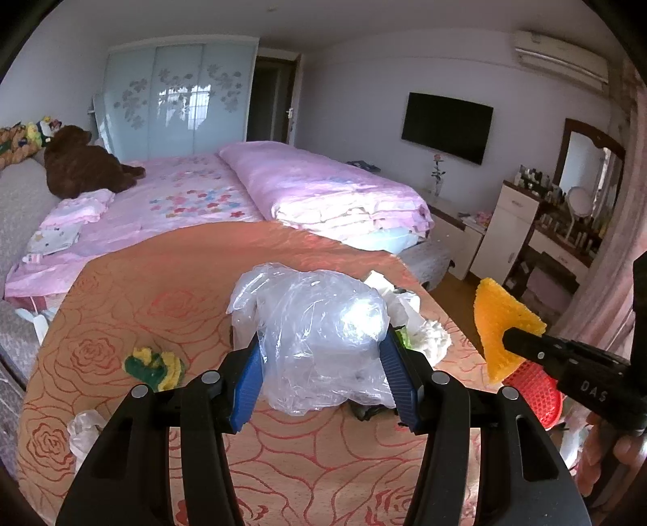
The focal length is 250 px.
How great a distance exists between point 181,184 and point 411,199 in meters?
1.217

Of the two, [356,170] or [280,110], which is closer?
[356,170]

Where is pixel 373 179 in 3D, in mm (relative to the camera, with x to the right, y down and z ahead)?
(267, -479, 1249)

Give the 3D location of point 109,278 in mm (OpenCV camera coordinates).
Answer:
(-339, 13, 286)

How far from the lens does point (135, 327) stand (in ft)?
0.770

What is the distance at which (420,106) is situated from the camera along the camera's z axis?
6.195ft

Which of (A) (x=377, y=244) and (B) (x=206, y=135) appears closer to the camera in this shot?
(A) (x=377, y=244)

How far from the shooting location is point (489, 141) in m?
1.490

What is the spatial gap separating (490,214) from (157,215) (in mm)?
2018

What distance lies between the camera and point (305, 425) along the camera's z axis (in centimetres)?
19.5

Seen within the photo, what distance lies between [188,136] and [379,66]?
2.693 metres

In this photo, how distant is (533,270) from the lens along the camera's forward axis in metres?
1.243

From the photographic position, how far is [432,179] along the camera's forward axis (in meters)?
2.087

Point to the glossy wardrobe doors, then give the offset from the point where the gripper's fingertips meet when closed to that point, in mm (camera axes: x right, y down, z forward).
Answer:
(178, 101), offset (-2006, -2356, 2297)

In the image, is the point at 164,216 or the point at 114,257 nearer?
the point at 114,257

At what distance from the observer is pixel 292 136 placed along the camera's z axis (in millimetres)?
4044

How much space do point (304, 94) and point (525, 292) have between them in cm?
427.9

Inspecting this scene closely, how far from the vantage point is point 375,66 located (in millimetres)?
2188

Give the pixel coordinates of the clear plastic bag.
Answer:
(320, 336)
